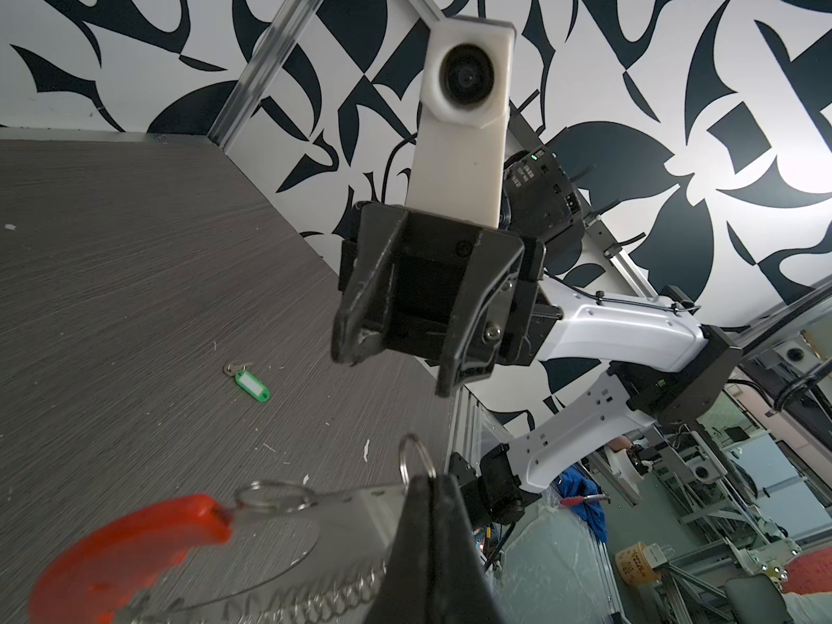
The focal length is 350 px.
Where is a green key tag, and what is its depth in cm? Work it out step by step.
Pixel: (245, 380)
Edges: (236, 373), (268, 399)
Apparent size = √((268 - 236)² + (399 - 373)²) = 41 px
Actual size ≈ 5.0 cm
Depth = focal length · actual size / apparent size = 350 · 5.0 / 41 = 42.7 cm
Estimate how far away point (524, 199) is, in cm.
23.0
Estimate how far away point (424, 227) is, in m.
0.162
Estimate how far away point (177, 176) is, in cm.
57.1
